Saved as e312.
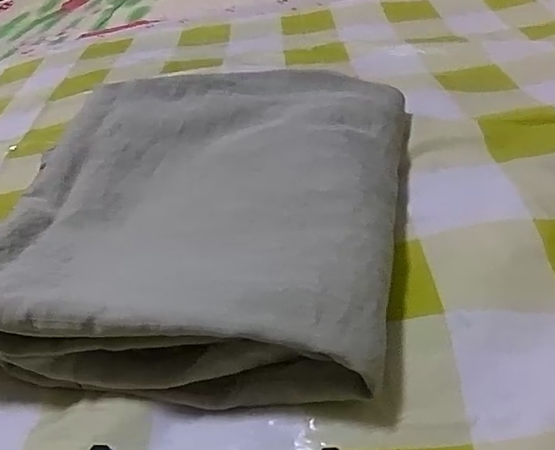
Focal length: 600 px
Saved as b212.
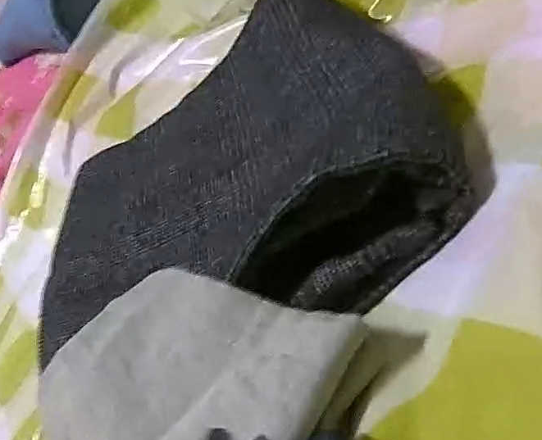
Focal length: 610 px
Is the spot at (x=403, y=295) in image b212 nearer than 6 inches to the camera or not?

No.

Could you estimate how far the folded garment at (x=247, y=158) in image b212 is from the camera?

11.2 inches.

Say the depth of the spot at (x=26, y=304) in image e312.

8.1 inches.

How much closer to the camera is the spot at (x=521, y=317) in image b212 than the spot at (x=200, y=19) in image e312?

20.5 inches.

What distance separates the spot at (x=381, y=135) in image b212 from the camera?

8.8 inches.

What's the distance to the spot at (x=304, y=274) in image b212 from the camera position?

9.0 inches.

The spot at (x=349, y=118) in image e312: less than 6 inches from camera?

No.

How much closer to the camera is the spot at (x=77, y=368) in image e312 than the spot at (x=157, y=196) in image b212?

3.9 inches.

